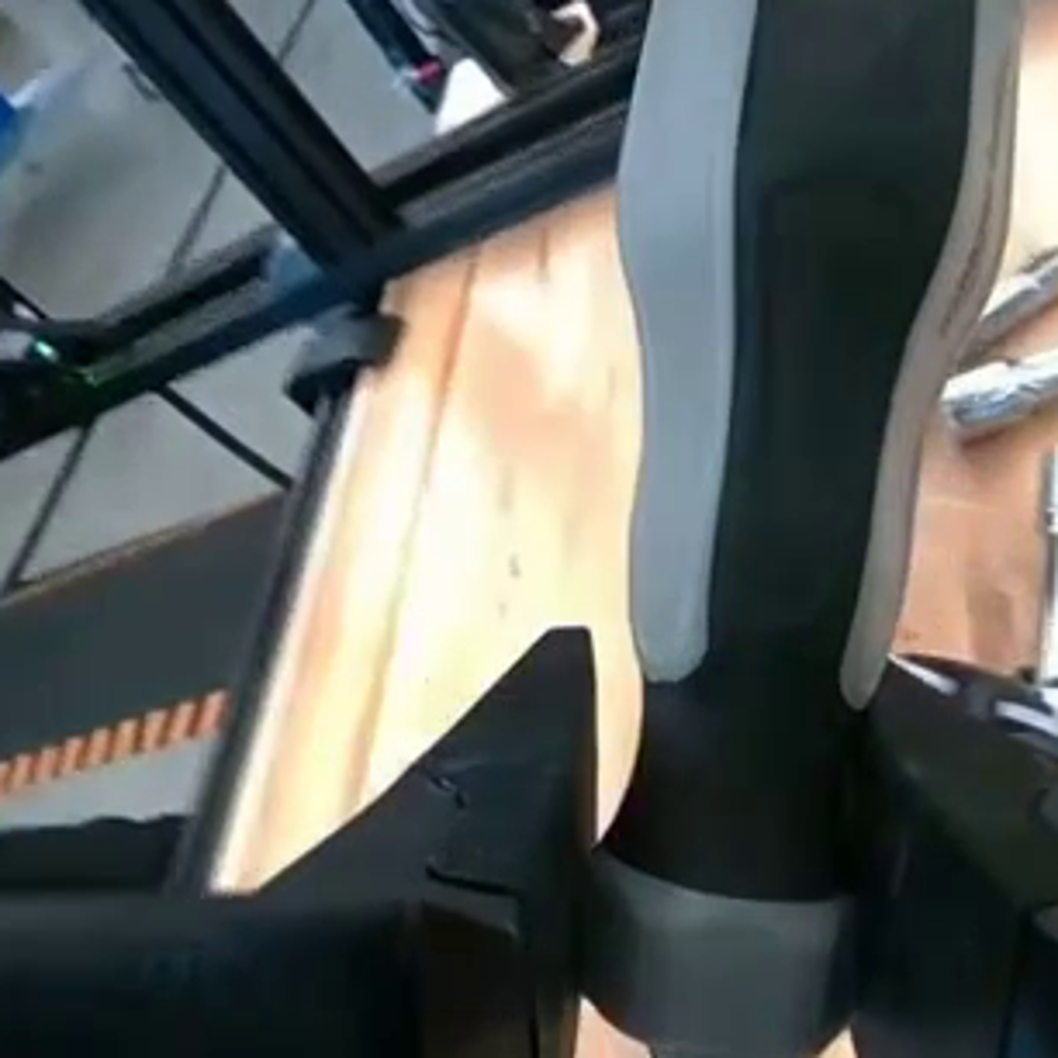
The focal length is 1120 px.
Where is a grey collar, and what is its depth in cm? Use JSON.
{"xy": [693, 956], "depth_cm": 8.0}
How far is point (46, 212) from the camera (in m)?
3.796
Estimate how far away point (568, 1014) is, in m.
0.079
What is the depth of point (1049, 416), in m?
0.273
